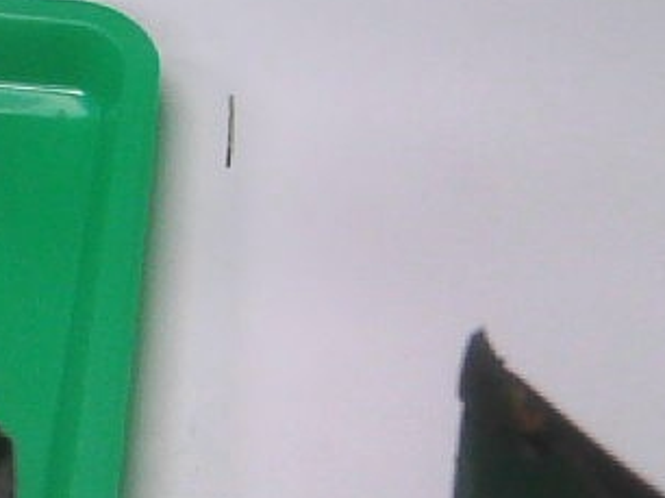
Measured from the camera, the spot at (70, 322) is 14.3in away.
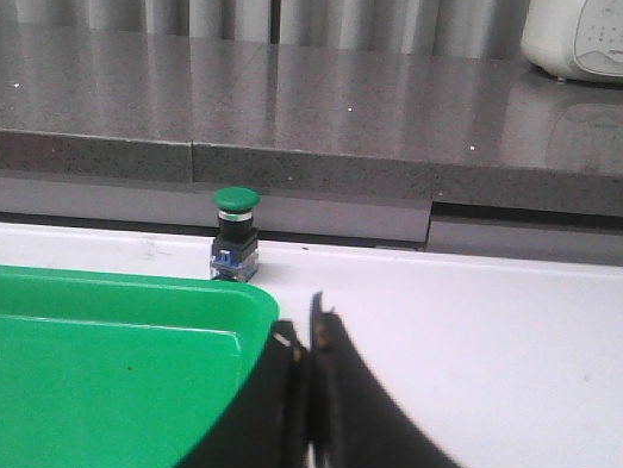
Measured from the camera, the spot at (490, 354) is 17.2in away.
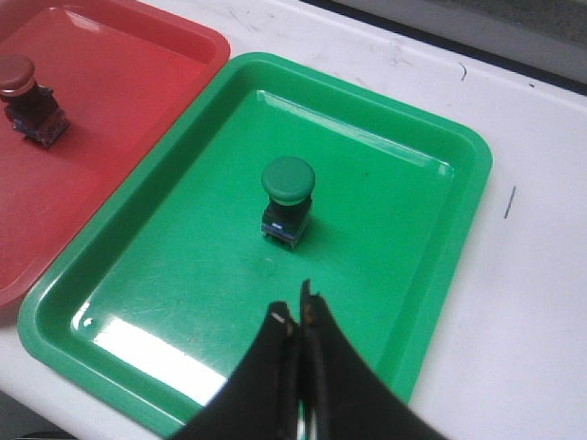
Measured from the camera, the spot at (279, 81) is 17.8in away.
